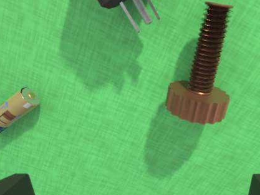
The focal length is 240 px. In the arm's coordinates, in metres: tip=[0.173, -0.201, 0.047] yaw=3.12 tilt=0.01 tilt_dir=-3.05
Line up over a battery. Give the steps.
Battery: pixel (6, 114)
Where the gripper would land: (148, 119)
Gap right in the picture ≈ -0.093 m
Gap up in the picture ≈ 0.011 m
Picture right, in the arm's axes = (cos(yaw), sin(yaw)) = (cos(3.12), sin(3.12)) = (-1.000, 0.022)
Picture up, in the arm's axes = (-sin(yaw), cos(yaw)) = (-0.022, -1.000)
Move = gap right × picture right + gap up × picture up = -0.093 × (-1.000, 0.022) + 0.011 × (-0.022, -1.000) = (0.093, -0.013) m
New position = tip + move = (0.173, -0.201) + (0.093, -0.013) = (0.266, -0.214) m
Distance to move = √(0.093² + (-0.013)²) = 0.094 m
Lined up to begin with (within 0.02 m)? 0.094 ≥ 0.02, so no
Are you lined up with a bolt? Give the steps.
Bolt: pixel (202, 79)
Where the gripper would land: (148, 119)
Gap right in the picture ≈ 0.033 m
Gap up in the picture ≈ 0.040 m
Picture right, in the arm's axes = (cos(yaw), sin(yaw)) = (cos(3.12), sin(3.12)) = (-1.000, 0.022)
Picture up, in the arm's axes = (-sin(yaw), cos(yaw)) = (-0.022, -1.000)
Move = gap right × picture right + gap up × picture up = 0.033 × (-1.000, 0.022) + 0.040 × (-0.022, -1.000) = (-0.034, -0.039) m
New position = tip + move = (0.173, -0.201) + (-0.034, -0.039) = (0.139, -0.240) m
Distance to move = √((-0.034)² + (-0.039)²) = 0.052 m
Lined up (within 0.02 m)? 0.052 ≥ 0.02, so no
